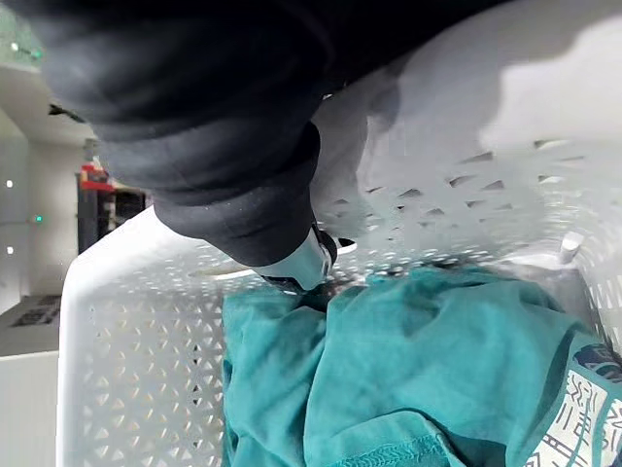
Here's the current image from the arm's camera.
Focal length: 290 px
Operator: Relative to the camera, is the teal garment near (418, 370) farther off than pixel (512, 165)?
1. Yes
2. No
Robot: 1. Yes
